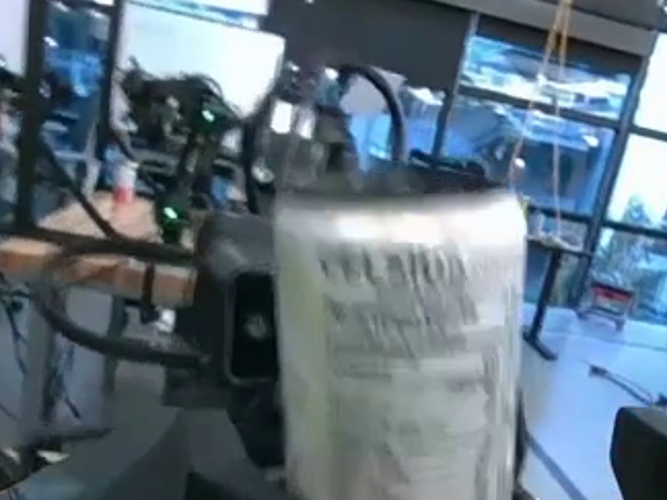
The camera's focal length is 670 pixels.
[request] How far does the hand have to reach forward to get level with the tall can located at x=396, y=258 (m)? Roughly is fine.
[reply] That'd be 0.03 m.
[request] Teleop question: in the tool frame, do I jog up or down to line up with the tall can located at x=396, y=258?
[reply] You'd move up.
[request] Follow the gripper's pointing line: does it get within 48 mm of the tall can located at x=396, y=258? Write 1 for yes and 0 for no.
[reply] 1
